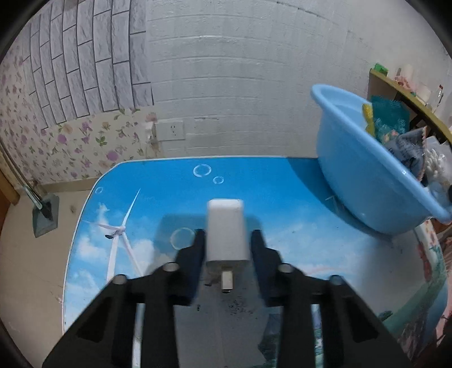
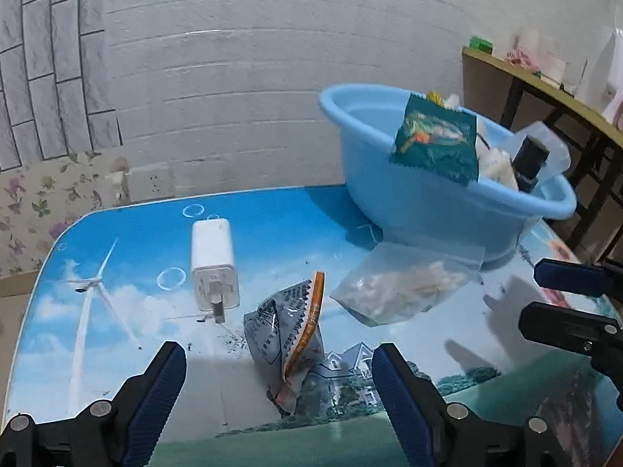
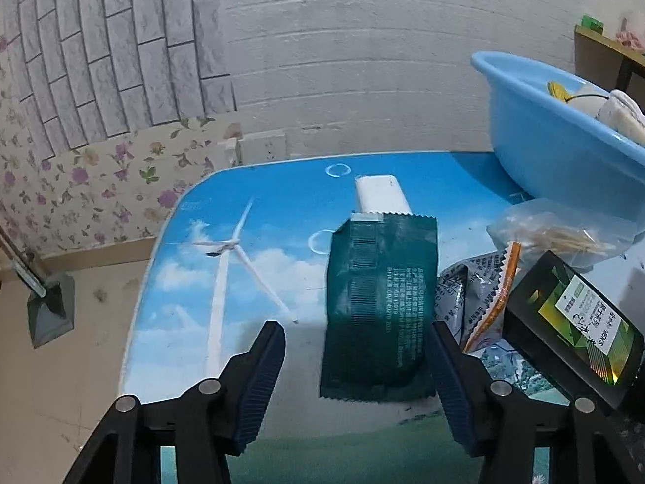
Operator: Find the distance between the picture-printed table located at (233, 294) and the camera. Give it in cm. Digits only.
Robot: 15.9
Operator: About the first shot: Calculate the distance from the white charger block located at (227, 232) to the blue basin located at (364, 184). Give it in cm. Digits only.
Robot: 12.1
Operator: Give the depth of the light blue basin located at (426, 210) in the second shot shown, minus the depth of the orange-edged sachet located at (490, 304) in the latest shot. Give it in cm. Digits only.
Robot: 7.3
